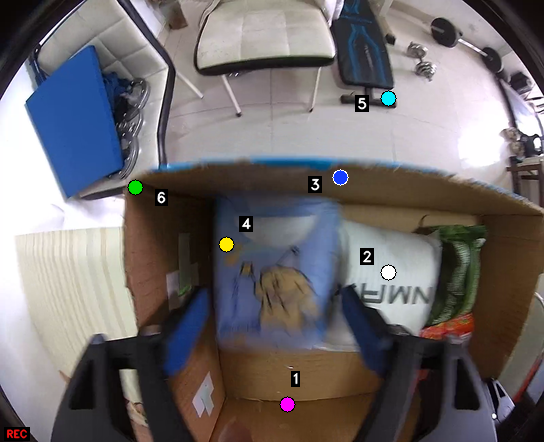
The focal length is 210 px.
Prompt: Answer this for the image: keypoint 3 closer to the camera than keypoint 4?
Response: yes

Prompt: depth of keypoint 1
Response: 7.3 inches

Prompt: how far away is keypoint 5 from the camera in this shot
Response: 31.4 inches

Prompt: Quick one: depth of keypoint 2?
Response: 4.7 inches

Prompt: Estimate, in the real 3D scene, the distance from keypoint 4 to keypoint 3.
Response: 3.5 inches

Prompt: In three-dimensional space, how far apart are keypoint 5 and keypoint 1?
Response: 48.1 inches

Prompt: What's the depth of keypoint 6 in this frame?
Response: 2.9 inches

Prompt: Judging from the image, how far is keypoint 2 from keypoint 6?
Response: 5.8 inches

